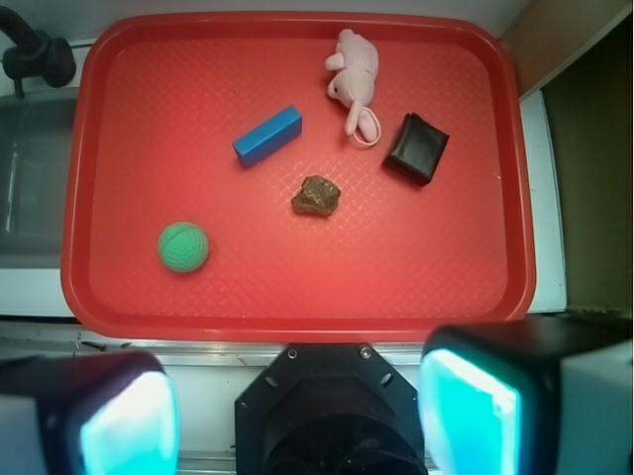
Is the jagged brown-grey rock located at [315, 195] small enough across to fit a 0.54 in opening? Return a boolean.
false
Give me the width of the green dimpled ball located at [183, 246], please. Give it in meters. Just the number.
0.04
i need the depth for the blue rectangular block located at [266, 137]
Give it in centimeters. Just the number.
26
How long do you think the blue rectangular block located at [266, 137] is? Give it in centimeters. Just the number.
6
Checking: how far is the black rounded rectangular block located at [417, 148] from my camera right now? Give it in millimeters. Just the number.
272
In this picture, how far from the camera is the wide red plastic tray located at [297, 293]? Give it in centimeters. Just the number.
28
